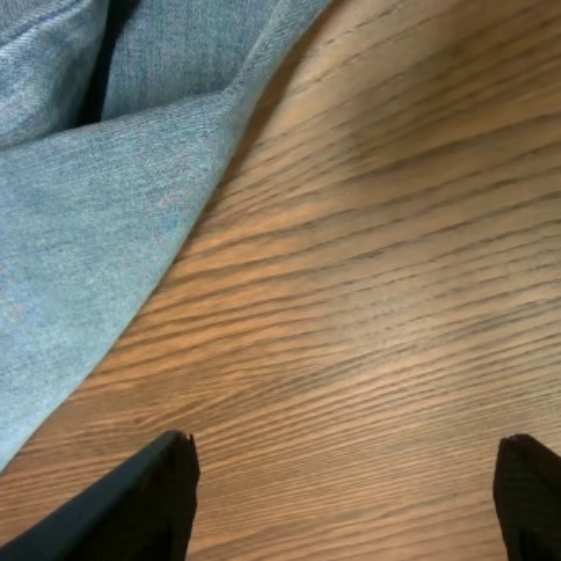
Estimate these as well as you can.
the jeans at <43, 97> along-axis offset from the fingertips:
10.4 centimetres
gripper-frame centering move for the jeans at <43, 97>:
9.7 centimetres to the left, 5.1 centimetres up
